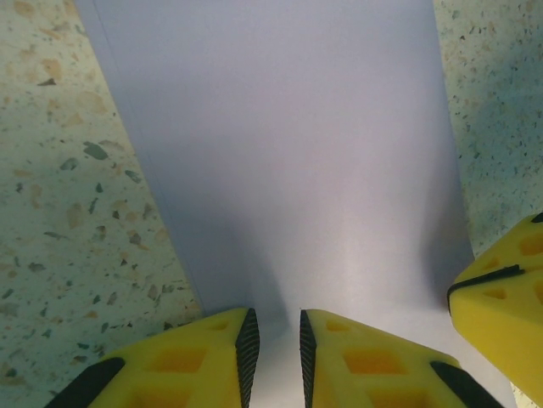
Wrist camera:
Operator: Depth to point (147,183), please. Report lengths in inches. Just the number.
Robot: 3.1
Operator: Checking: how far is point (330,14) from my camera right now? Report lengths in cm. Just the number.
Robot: 9.3
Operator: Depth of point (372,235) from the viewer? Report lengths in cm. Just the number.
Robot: 10.8
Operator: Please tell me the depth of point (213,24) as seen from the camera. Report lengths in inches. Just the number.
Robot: 3.1
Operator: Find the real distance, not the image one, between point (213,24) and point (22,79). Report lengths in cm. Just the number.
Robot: 4.3
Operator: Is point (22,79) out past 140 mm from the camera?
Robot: no
